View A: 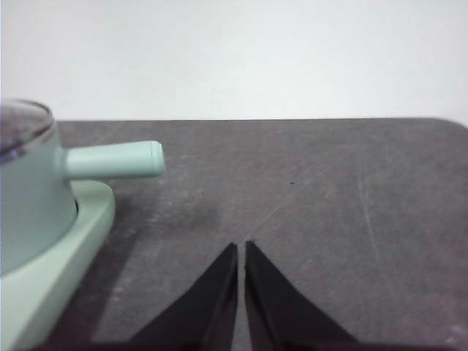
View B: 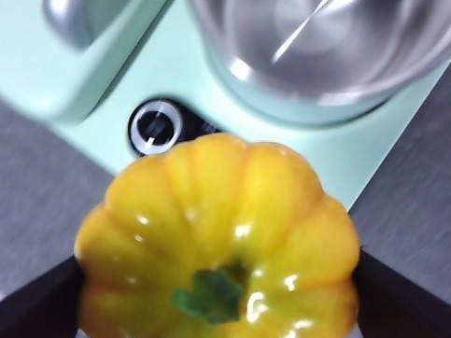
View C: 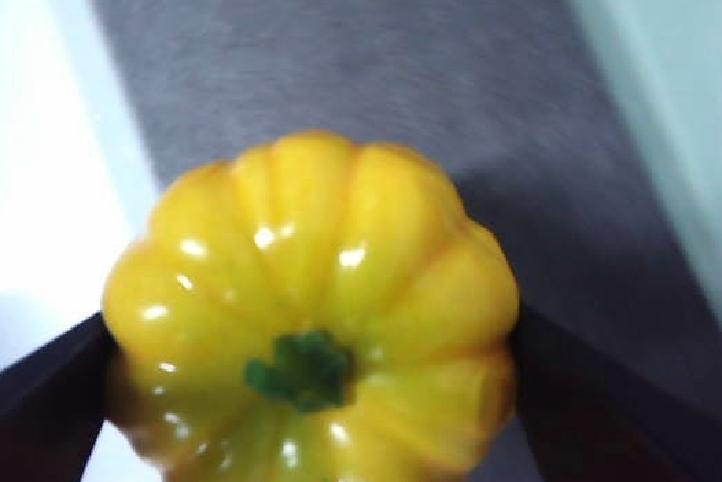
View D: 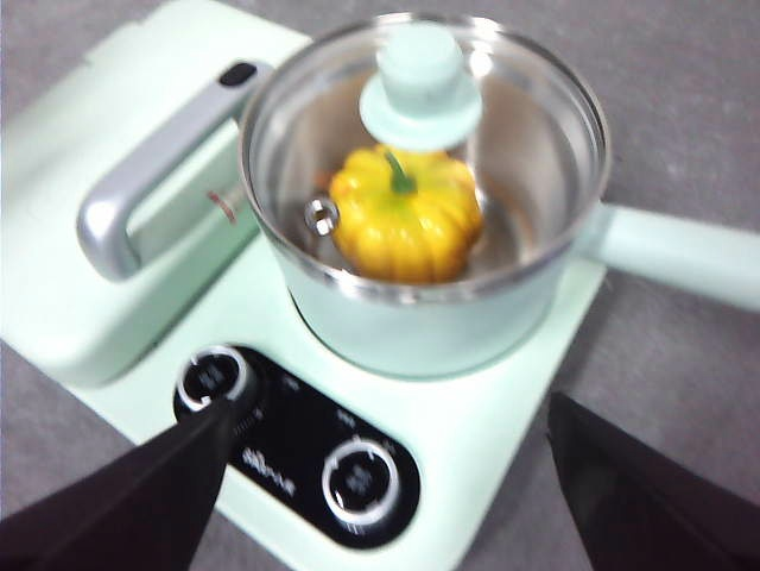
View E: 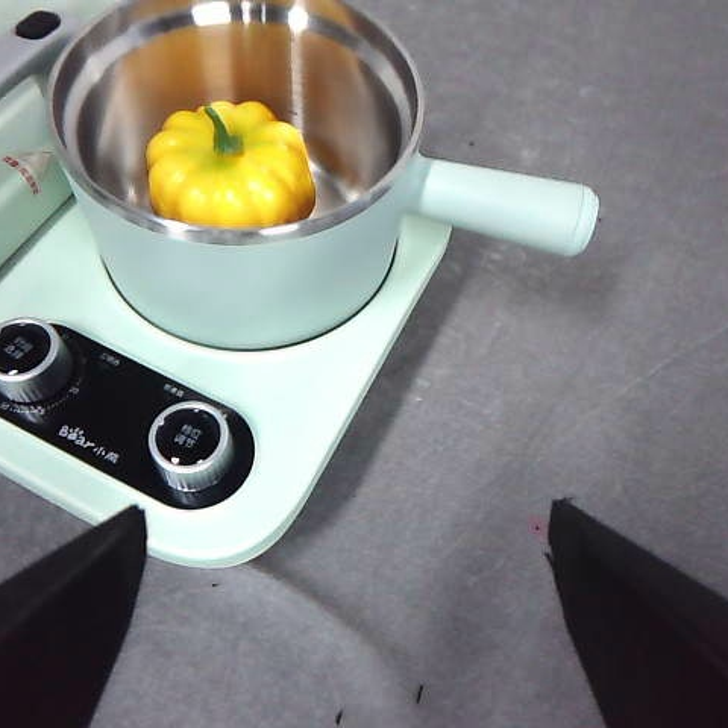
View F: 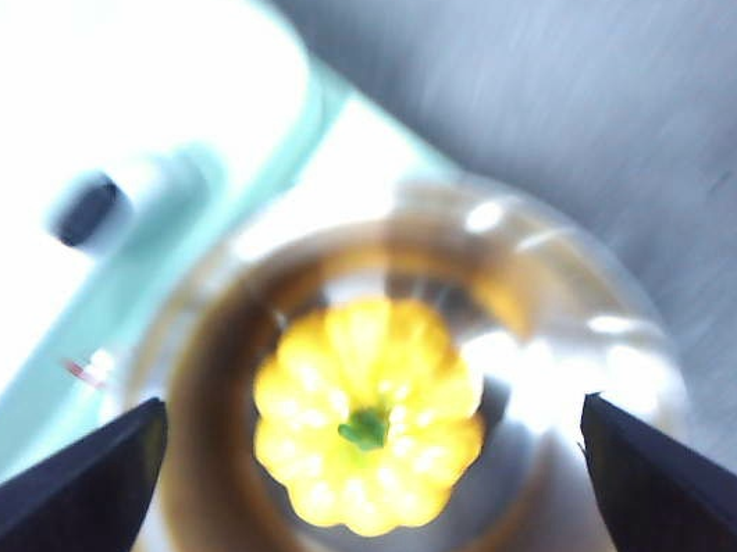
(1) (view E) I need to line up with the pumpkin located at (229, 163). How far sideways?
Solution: Left: 5.4 cm
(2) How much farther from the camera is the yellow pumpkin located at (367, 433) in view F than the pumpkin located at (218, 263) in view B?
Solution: 9.5 cm
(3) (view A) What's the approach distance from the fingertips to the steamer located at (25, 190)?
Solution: Roughly 11.3 cm
